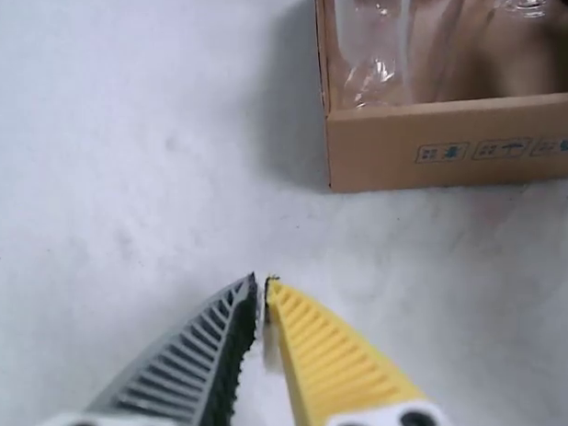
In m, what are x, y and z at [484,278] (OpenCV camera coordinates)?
(0.078, 0.025, 0.161)

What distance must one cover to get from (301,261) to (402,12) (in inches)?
5.72

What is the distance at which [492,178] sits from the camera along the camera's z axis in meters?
0.172

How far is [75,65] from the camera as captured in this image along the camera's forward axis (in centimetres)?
25.8

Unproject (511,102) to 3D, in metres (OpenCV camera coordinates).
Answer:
(0.073, -0.035, 0.133)

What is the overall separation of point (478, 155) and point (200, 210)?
0.121 meters

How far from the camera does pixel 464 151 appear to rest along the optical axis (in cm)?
15.5

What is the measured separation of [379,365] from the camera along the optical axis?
9.4 centimetres

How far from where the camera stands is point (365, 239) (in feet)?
0.578

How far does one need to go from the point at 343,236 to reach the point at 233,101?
9.8cm

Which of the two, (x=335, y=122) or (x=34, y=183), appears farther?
(x=34, y=183)

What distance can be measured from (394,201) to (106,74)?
7.35 inches

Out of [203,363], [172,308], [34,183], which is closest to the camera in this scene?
[203,363]

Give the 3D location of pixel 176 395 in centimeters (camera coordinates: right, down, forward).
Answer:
(-2.2, 3.8, 8.6)

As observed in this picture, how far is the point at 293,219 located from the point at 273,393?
2.83 inches

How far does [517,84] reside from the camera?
0.194 metres

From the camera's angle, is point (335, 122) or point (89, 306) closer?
point (335, 122)

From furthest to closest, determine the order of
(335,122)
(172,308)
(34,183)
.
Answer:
(34,183) → (172,308) → (335,122)

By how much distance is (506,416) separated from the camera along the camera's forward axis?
0.461 ft

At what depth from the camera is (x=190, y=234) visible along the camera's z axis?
0.631 feet

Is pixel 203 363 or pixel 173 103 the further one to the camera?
pixel 173 103

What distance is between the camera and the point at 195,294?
0.588 feet

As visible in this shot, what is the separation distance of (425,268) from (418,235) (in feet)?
0.047
